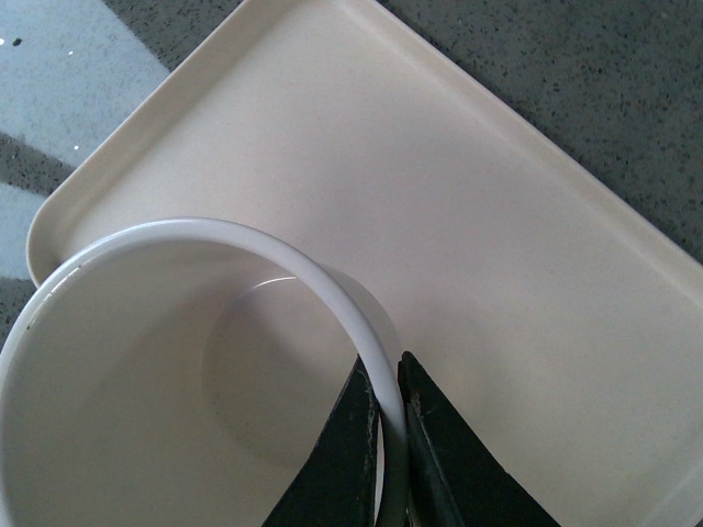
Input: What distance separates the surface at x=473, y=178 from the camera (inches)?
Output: ~8.2 inches.
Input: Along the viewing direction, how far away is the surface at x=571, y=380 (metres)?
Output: ~0.190 metres.
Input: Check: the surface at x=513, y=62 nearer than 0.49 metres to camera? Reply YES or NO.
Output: YES.
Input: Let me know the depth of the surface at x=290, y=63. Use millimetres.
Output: ~228 millimetres.
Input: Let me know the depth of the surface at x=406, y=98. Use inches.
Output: ~8.6 inches.
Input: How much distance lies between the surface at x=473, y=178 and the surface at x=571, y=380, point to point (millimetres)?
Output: ~101 millimetres.
